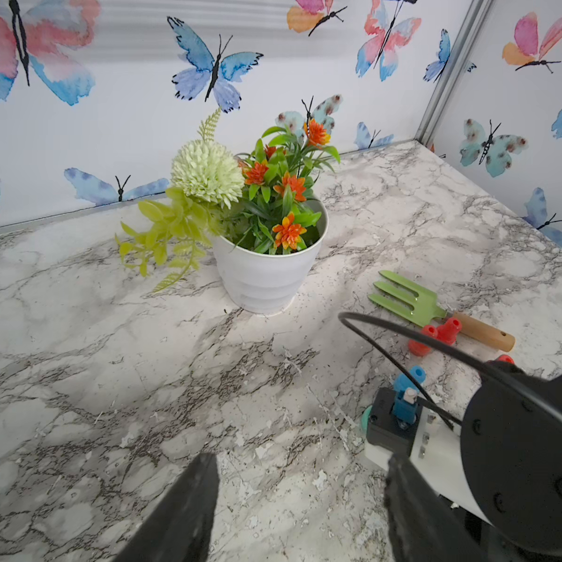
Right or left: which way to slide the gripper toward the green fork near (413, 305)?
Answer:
right
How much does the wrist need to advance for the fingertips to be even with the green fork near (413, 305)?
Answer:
31.8 cm
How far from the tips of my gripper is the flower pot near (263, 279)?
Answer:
23.8 cm
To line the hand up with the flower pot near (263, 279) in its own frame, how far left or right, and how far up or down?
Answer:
3.5 cm to the left and 5.2 cm down
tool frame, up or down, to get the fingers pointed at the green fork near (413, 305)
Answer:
down
